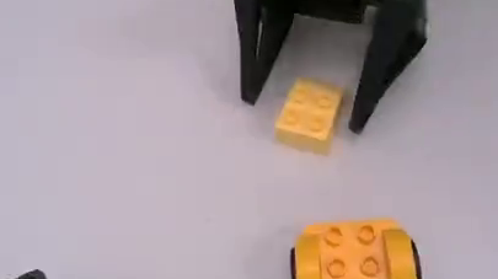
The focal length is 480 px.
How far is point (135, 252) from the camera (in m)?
0.272
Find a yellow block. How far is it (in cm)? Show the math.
Position in the image: (308, 117)
Opposite edges: (300, 147), (316, 81)
Size in the image = √((316 − 300)² + (147 − 81)²) = 68 px
True size ≈ 4.3 cm
Depth = focal length × true size / size in the image = 480 × 4.3 / 68 = 30.4 cm
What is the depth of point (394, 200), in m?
0.271
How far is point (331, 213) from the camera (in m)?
0.272
